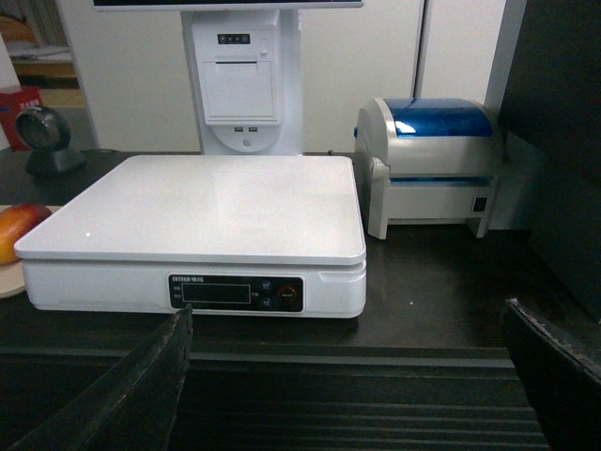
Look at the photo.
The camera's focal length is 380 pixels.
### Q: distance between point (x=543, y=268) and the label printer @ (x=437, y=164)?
7.5 in.

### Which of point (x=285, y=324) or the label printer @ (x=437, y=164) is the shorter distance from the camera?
Point (x=285, y=324).

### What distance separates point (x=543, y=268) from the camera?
19.2 in.

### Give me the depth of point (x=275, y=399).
16.4 in.

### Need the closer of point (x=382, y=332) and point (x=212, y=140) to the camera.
Point (x=382, y=332).

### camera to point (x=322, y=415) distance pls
16.7 in.

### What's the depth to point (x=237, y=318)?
16.0 in.

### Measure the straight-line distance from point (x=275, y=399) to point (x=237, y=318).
3.9 in.

